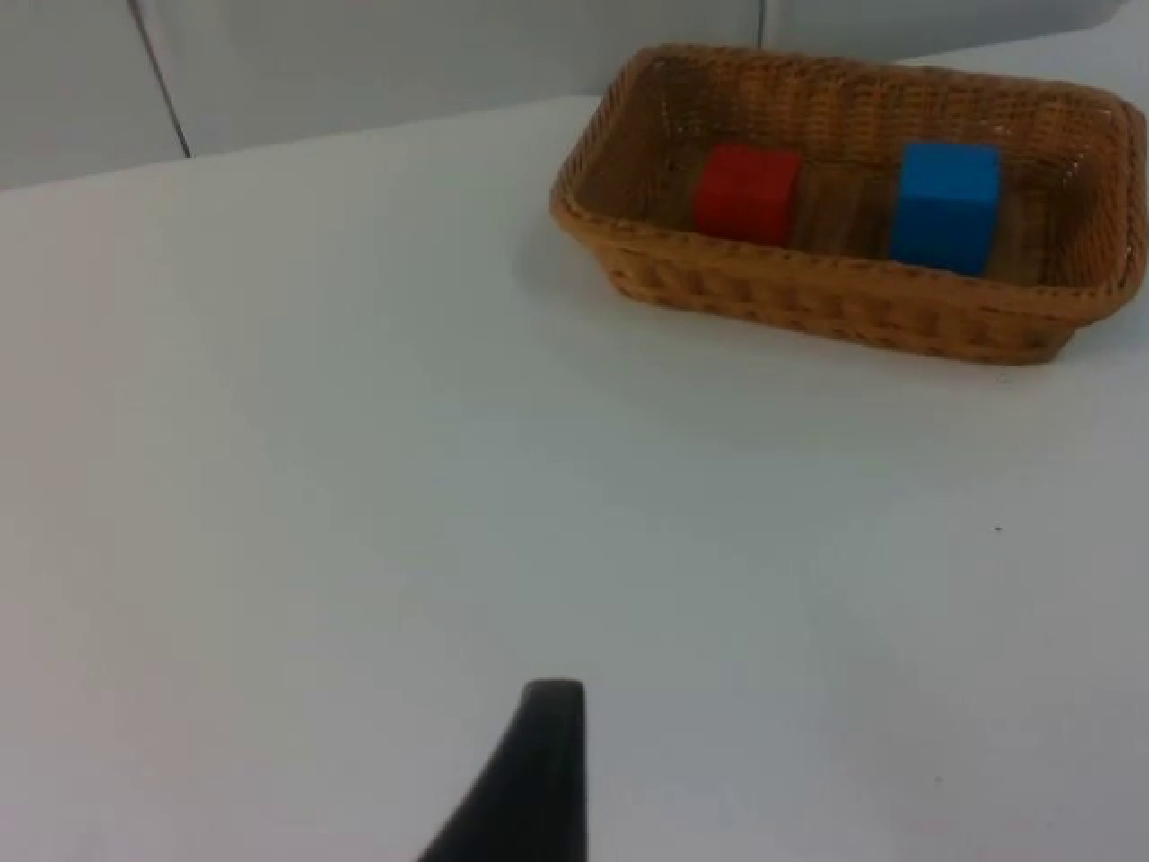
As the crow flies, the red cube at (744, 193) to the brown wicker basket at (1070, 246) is 18 centimeters.
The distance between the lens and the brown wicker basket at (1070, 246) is 59 centimeters.
